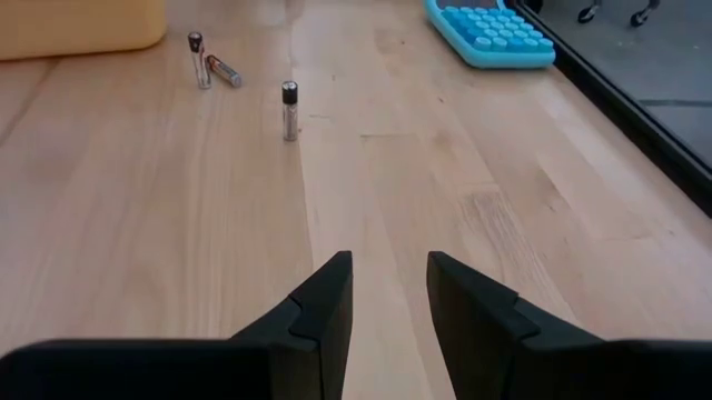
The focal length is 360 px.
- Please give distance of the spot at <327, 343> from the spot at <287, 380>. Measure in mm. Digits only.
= 22
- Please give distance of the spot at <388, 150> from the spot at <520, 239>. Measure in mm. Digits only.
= 110
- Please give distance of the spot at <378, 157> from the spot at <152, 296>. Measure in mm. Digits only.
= 167
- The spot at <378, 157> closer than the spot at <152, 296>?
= no
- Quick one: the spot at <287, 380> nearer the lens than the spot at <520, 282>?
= yes
